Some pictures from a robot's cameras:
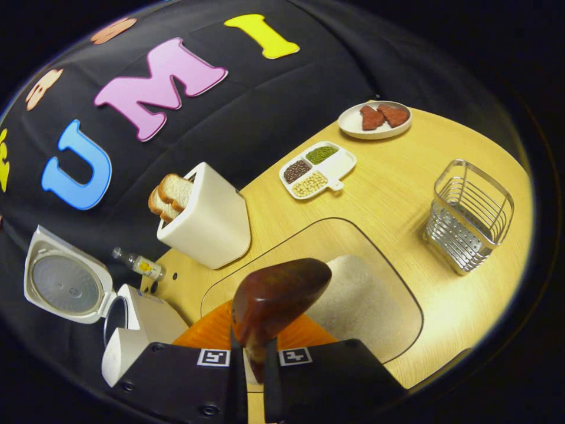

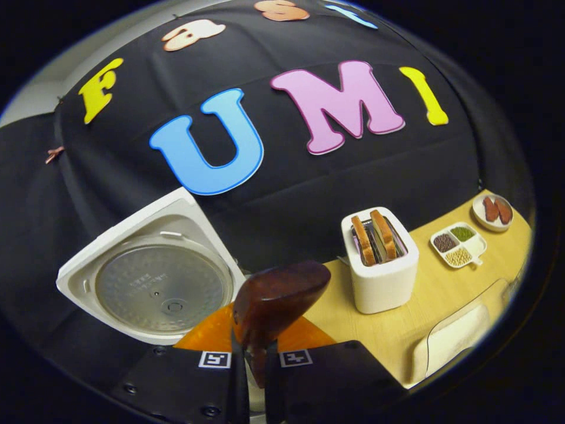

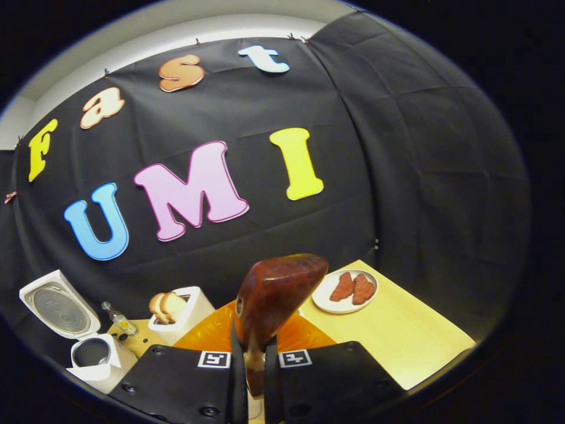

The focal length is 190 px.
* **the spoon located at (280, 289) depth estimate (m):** 0.06
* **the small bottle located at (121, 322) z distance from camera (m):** 0.36
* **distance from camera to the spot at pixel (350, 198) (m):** 0.78
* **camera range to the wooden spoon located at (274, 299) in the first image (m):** 0.06
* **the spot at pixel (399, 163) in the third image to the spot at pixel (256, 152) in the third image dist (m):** 0.60
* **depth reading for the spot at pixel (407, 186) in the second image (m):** 0.54
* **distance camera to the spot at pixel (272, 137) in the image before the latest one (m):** 0.47
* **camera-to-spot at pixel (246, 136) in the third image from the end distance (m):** 0.54
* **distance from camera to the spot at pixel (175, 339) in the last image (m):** 0.29
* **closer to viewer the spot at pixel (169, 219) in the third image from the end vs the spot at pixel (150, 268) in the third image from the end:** spot at pixel (169, 219) in the third image from the end
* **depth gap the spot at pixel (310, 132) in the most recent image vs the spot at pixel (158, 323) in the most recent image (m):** 0.39
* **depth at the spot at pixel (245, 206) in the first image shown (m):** 0.47
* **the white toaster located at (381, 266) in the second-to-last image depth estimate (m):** 0.27
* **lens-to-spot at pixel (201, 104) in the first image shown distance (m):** 0.43
